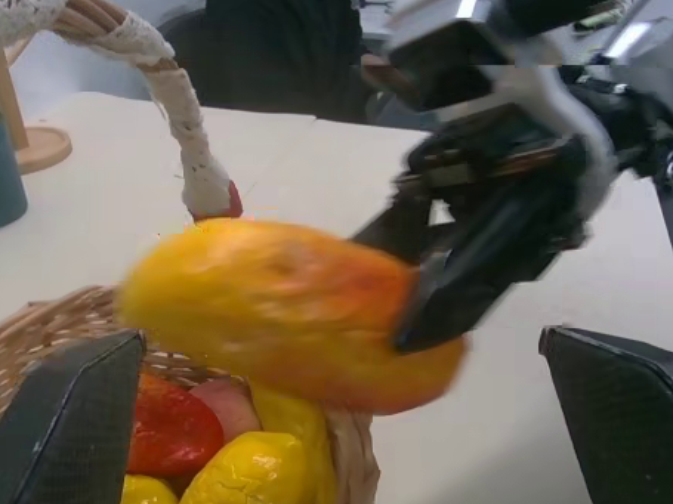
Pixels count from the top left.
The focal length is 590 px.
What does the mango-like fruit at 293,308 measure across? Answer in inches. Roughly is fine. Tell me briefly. The span of the mango-like fruit at 293,308 from edge to edge is 2 inches.
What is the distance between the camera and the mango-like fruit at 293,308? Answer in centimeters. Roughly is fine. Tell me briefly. From the viewpoint of this photo, the mango-like fruit at 293,308 is 15 centimeters away.
